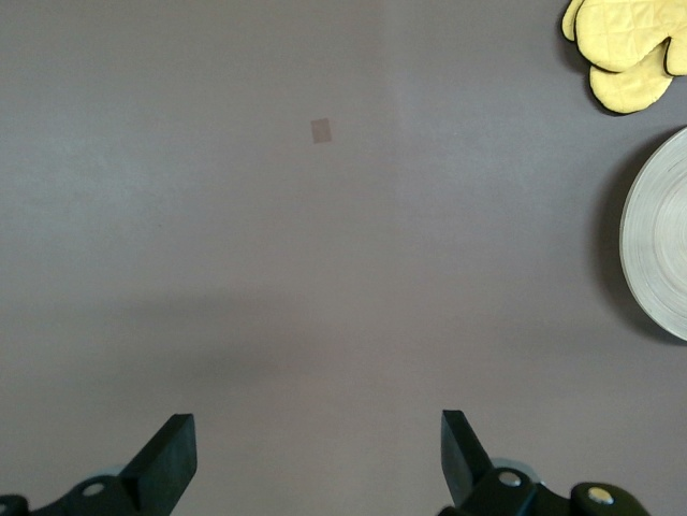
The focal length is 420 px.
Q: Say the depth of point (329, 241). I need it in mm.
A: 555 millimeters
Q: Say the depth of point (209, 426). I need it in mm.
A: 586 millimeters
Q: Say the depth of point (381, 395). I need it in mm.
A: 578 millimeters
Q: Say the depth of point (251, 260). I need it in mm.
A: 558 millimeters
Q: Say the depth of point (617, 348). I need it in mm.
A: 569 millimeters
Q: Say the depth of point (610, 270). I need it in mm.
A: 557 millimeters
